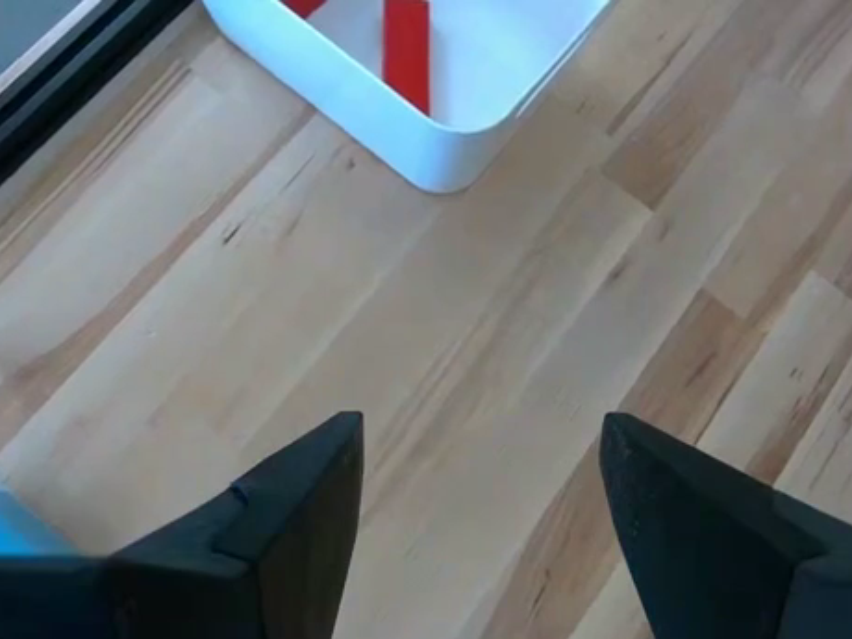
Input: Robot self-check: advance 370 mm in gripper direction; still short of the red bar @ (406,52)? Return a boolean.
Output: False
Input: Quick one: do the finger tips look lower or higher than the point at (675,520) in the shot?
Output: Higher.
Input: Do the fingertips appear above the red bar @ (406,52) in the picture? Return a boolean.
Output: False.
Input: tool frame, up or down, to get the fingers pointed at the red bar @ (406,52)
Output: Up.
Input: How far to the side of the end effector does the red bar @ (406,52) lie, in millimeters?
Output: 28 mm left.
